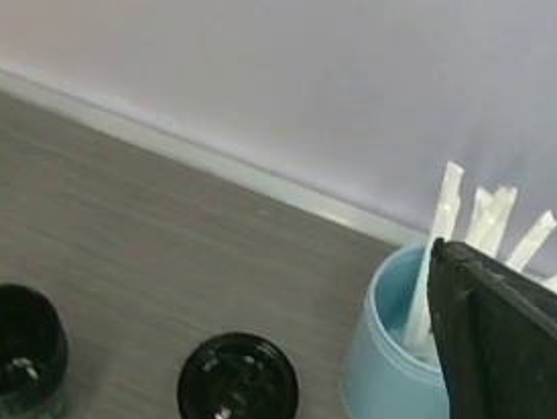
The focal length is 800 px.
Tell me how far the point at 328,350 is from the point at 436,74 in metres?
0.256

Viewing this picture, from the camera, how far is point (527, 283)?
123mm

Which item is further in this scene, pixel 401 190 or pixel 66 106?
pixel 66 106

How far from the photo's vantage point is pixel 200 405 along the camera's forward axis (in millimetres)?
601

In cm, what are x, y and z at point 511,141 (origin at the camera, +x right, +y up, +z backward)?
(19.2, 5.8, -67.8)

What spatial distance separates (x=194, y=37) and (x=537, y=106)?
0.304 m

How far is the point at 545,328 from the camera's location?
10.3 centimetres

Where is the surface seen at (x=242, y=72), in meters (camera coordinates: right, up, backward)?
(-0.034, 0.128, -0.737)

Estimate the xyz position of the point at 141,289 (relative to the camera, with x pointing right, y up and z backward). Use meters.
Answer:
(-0.127, -0.073, -0.732)

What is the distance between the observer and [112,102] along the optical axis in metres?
0.845

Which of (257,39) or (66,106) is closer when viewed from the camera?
(257,39)

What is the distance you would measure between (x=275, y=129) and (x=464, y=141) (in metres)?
0.184

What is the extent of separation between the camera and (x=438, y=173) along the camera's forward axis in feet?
2.439

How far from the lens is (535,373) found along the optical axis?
105 mm

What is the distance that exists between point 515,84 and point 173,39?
308 millimetres

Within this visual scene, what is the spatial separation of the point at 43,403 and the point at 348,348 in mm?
245

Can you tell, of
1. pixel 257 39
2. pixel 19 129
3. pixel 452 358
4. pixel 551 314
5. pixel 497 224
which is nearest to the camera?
pixel 551 314

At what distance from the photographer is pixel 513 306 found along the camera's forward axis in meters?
0.113

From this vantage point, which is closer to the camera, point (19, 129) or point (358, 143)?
point (358, 143)

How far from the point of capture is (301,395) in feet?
2.267

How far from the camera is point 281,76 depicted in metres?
0.721

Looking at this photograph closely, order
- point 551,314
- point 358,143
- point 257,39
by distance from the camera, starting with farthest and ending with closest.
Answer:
point 358,143 → point 257,39 → point 551,314

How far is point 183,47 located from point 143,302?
0.786ft
